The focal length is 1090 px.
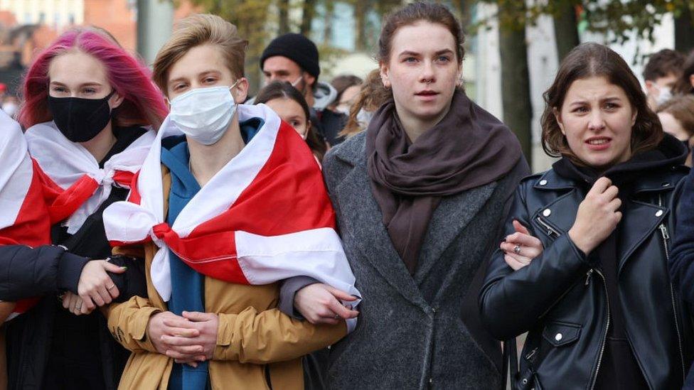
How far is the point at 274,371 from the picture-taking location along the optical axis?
416cm

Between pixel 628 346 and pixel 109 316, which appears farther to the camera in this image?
pixel 109 316

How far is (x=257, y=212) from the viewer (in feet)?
13.5

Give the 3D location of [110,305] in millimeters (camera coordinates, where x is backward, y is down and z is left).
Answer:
(-4254, 431, 925)

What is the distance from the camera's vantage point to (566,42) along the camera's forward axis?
43.8 feet

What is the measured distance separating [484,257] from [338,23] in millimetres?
38346

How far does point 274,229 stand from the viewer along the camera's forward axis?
4.12m

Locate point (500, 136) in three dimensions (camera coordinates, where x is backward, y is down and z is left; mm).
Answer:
(-4246, -231, -599)

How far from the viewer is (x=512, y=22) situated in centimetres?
1294

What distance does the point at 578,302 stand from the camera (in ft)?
12.1

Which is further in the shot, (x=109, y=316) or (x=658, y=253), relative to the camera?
(x=109, y=316)

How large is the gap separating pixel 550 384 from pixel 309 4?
17395 millimetres

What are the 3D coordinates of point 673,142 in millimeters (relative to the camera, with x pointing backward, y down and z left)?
(-3893, -188, -1170)

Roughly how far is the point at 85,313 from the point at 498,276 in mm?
1656

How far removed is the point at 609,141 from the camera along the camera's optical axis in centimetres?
385

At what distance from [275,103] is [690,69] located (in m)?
3.08

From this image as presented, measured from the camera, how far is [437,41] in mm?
4270

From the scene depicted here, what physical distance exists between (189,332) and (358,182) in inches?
35.5

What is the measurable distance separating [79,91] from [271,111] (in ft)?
2.77

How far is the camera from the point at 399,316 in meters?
4.16
